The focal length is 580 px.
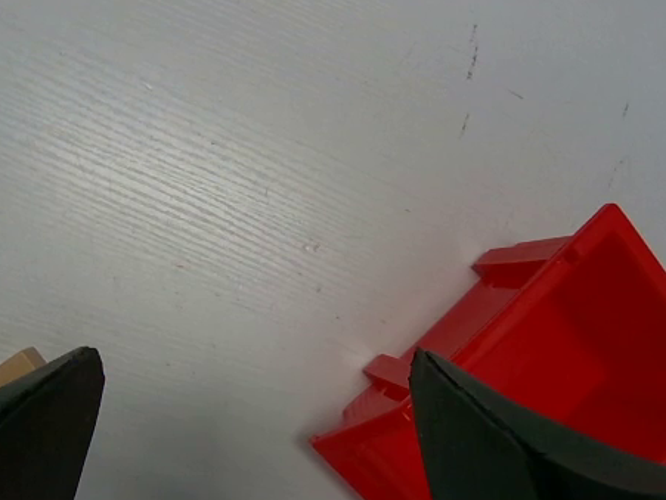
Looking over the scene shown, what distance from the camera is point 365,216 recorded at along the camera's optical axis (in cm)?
33.0

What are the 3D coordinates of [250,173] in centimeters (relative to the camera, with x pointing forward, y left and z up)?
(31.4, 4.5, 4.1)

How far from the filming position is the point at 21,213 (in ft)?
0.92

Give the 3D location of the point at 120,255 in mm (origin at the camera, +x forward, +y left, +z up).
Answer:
(292, 110, -3)

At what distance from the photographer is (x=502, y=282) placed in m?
0.31

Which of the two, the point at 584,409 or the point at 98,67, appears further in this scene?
the point at 584,409

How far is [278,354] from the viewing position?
31.2 cm

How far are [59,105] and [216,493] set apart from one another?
8.63 inches

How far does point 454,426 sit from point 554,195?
28.0cm

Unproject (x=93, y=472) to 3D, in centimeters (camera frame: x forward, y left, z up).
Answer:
(28.1, 12.4, -11.5)

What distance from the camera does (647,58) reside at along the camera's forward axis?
387 millimetres

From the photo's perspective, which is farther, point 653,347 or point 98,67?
point 653,347

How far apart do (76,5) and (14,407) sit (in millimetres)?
263

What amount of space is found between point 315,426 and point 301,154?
5.94 inches

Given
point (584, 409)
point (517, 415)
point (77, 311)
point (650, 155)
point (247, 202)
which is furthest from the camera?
point (650, 155)

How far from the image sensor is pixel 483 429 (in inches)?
3.88

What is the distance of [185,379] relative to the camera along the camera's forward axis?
0.975 ft

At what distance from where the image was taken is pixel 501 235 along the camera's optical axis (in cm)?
35.2

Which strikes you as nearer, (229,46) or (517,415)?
(517,415)

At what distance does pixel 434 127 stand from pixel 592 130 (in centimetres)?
10.4

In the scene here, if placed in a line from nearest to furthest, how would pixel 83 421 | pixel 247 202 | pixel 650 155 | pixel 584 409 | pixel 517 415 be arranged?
pixel 517 415
pixel 83 421
pixel 247 202
pixel 584 409
pixel 650 155

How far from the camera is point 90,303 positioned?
28.7 centimetres

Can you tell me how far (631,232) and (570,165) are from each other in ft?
0.32
